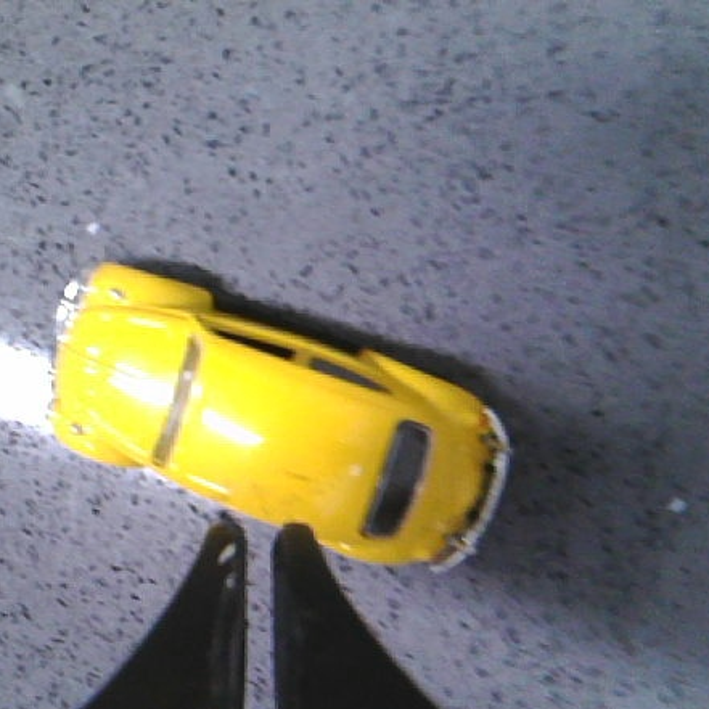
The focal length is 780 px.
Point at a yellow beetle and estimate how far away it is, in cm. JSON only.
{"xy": [285, 426], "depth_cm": 16.5}
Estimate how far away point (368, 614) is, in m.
0.20
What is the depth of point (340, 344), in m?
0.20
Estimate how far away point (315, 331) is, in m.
0.20
